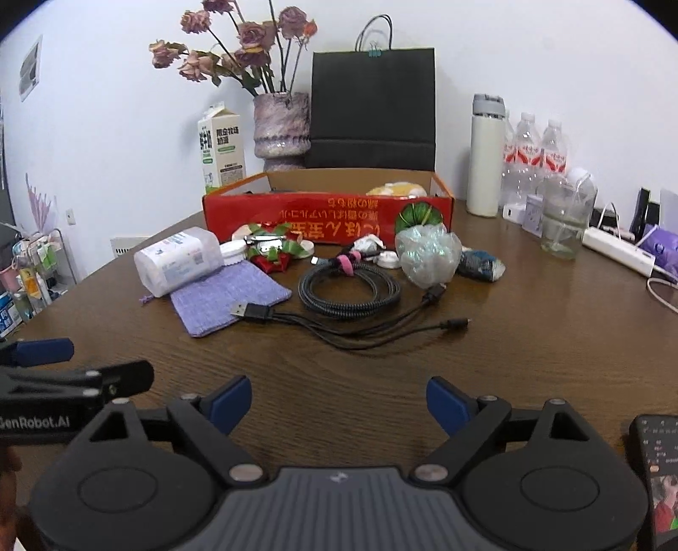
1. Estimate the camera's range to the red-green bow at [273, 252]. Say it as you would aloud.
three hundred twenty millimetres
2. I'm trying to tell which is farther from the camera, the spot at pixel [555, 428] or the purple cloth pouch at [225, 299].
the purple cloth pouch at [225, 299]
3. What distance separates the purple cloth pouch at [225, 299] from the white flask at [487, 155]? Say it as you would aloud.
four hundred eighty-two millimetres
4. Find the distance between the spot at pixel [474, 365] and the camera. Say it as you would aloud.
two hundred one millimetres
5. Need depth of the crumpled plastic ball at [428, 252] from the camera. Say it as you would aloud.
two hundred sixty-nine millimetres
